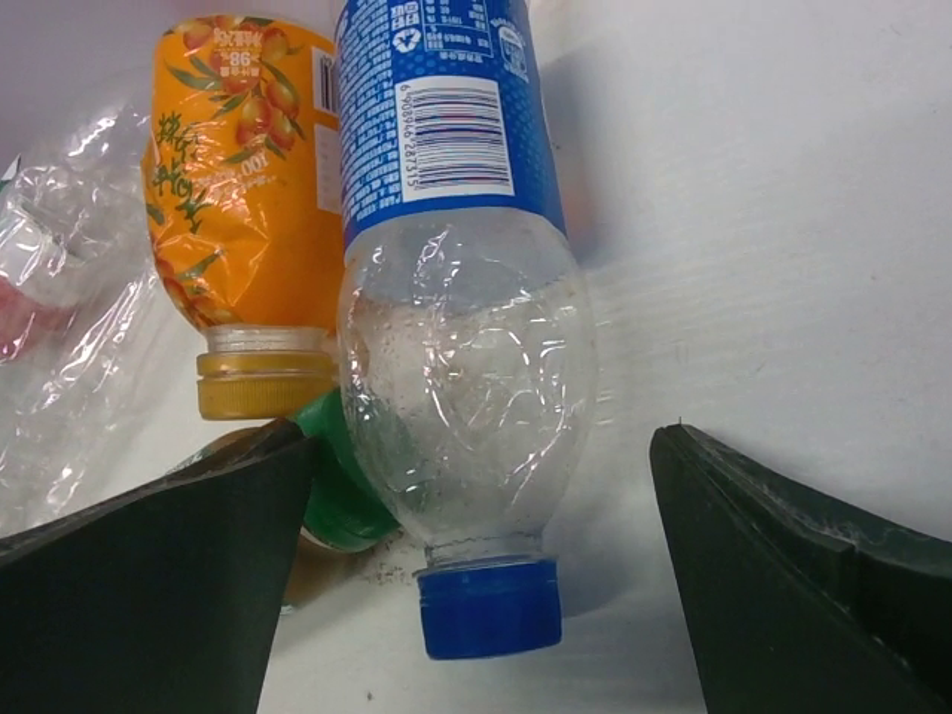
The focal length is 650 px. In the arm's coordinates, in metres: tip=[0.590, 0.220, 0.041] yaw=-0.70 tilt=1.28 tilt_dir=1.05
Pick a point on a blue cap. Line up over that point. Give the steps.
Blue cap: pixel (488, 601)
Spot straight below the gripper: (482, 435)
Error right in the image ≈ 0.007 m
Error up in the image ≈ -0.036 m
Image right, in the arm's axes = (cos(yaw), sin(yaw)) = (cos(-0.70), sin(-0.70)) = (0.765, -0.644)
Image up, in the arm's axes = (-sin(yaw), cos(yaw)) = (0.644, 0.765)
Move = error right × image right + error up × image up = 0.007 × (0.765, -0.644) + (-0.036) × (0.644, 0.765) = (-0.018, -0.032) m
Goal = tip + move = (0.590, 0.220) + (-0.018, -0.032) = (0.572, 0.188) m
Distance to move = √((-0.018)² + (-0.032)²) = 0.037 m
Already lined up (within 0.02 m)? 0.037 ≥ 0.02, so no
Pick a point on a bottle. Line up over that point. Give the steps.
Bottle: pixel (466, 327)
Spot straight below the gripper: (482, 435)
Error right in the image ≈ 0.005 m (measured parallel to the ground, though from here the point appears left of the landing spot)
Error up in the image ≈ 0.021 m
Image right, in the arm's axes = (cos(yaw), sin(yaw)) = (cos(-0.70), sin(-0.70)) = (0.765, -0.644)
Image up, in the arm's axes = (-sin(yaw), cos(yaw)) = (0.644, 0.765)
Move = error right × image right + error up × image up = 0.005 × (0.765, -0.644) + 0.021 × (0.644, 0.765) = (0.017, 0.013) m
Goal = tip + move = (0.590, 0.220) + (0.017, 0.013) = (0.607, 0.233) m
Distance to move = √(0.017² + 0.013²) = 0.021 m
Already lined up (within 0.02 m)? 0.021 ≥ 0.02, so no
